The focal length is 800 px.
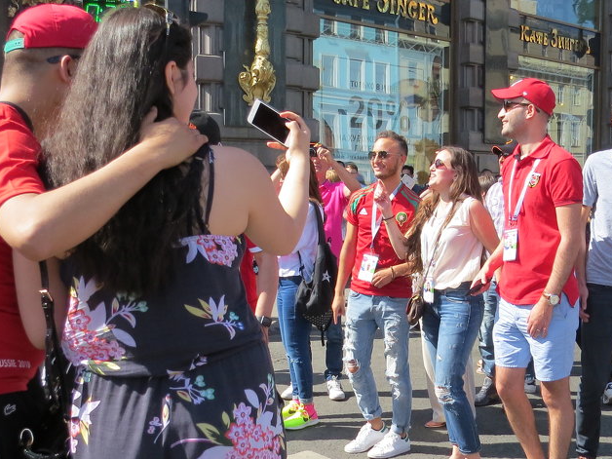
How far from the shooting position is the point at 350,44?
45.1 feet

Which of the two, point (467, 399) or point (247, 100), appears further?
point (247, 100)

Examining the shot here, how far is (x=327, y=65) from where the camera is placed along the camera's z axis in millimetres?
13442

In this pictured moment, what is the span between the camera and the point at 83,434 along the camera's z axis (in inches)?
72.9

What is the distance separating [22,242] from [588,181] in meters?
3.48

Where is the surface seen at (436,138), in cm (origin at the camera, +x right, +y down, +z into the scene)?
(248, -173, 1507)

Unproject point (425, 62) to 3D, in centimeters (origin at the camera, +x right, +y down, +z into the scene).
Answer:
(224, -312, 1485)

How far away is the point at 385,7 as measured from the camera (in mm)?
14167

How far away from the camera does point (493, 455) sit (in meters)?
4.81

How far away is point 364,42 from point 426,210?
31.5 feet

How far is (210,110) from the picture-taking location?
1162 cm

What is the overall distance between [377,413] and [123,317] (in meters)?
3.58

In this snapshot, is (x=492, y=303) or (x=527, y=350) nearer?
(x=527, y=350)

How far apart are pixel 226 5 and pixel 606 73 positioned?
10.1 m

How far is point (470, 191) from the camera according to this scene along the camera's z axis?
4696 mm

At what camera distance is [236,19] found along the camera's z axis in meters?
11.8

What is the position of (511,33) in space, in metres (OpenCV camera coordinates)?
(4.01, -3.84, 15.32)

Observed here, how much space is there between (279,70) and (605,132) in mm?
8986

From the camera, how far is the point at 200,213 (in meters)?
1.74

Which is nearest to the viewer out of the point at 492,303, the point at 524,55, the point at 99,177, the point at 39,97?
the point at 99,177

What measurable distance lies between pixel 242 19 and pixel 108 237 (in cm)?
1061

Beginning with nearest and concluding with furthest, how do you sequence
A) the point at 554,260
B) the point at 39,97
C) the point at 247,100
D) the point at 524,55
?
the point at 39,97 → the point at 554,260 → the point at 247,100 → the point at 524,55

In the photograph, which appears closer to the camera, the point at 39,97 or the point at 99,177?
the point at 99,177
